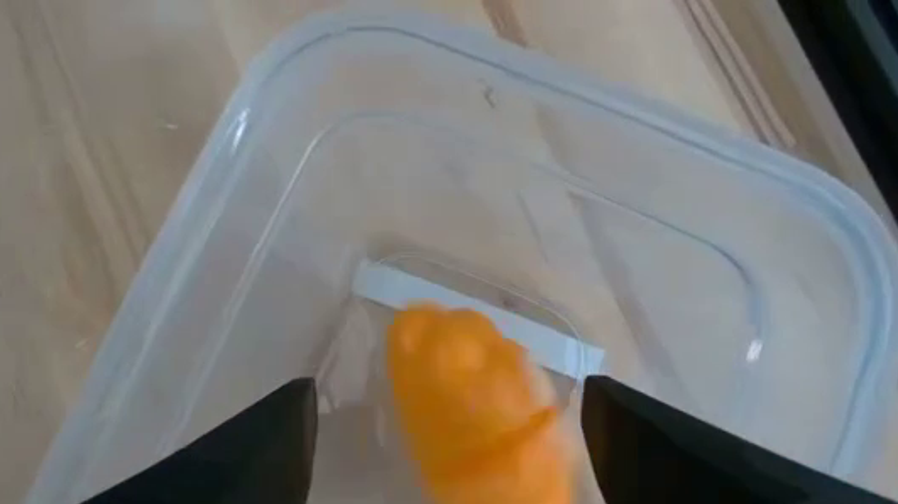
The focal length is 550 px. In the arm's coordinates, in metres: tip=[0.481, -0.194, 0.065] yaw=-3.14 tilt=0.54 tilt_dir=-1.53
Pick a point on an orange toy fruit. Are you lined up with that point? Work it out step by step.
Orange toy fruit: pixel (474, 398)
Spot straight below the gripper: (449, 400)
Offset right in the image ≈ 0.006 m
Offset up in the image ≈ 0.000 m
Image right, in the arm's axes = (cos(yaw), sin(yaw)) = (cos(-3.14), sin(-3.14)) = (-1.000, -0.002)
Image up, in the arm's axes = (-sin(yaw), cos(yaw)) = (0.002, -1.000)
Move = offset right × image right + offset up × image up = 0.006 × (-1.000, -0.002) + 0.000 × (0.002, -1.000) = (-0.006, 0.000) m
Goal = tip + move = (0.481, -0.194) + (-0.006, 0.000) = (0.475, -0.194) m
Length of the move = √((-0.006)² + 0.000²) = 0.006 m
Lined up (within 0.02 m)? 0.006 < 0.02, so yes
